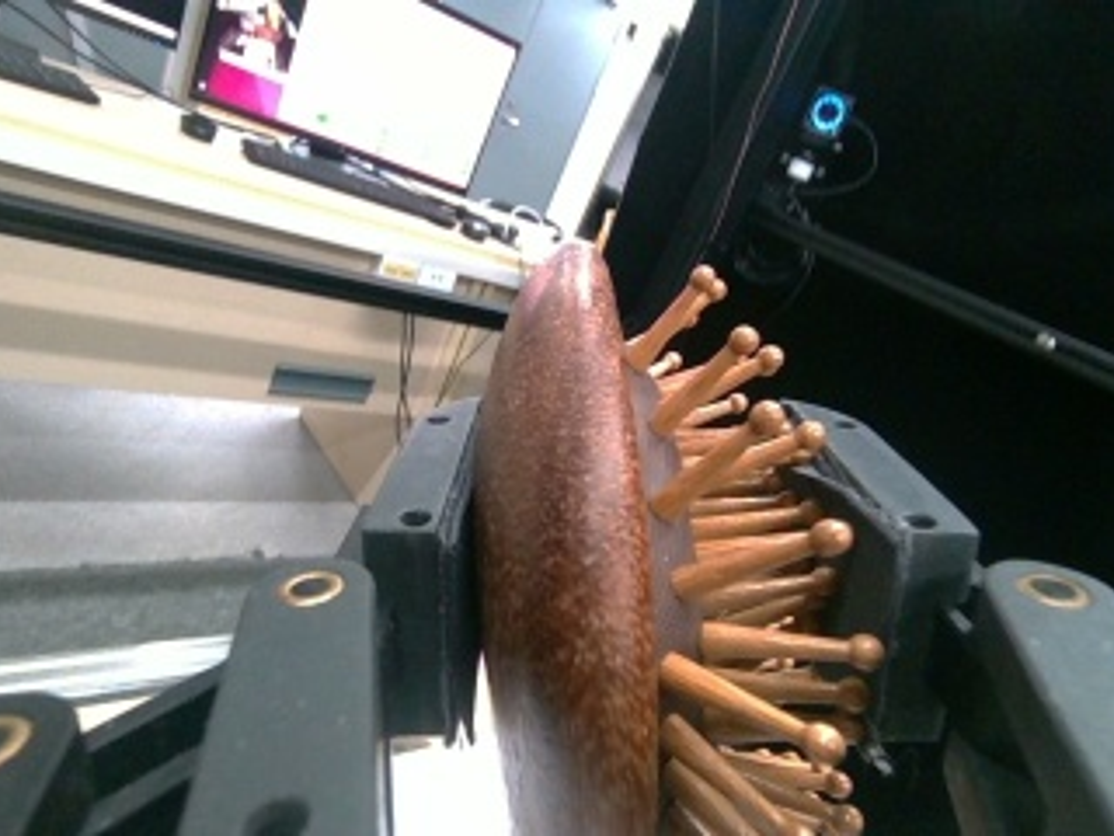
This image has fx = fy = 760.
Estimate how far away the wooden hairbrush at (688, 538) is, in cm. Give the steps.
Actual size: about 4.2 cm
Opposite edges: (479, 541), (851, 536)
Size in pixels = sqrt((851 - 479)^2 + (541 - 536)^2) = 372 px
Depth = focal length * actual size / size in pixels = 760 * 4.2 / 372 = 8.6 cm
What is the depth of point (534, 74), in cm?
429.4
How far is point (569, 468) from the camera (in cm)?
7.9
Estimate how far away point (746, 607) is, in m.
0.090
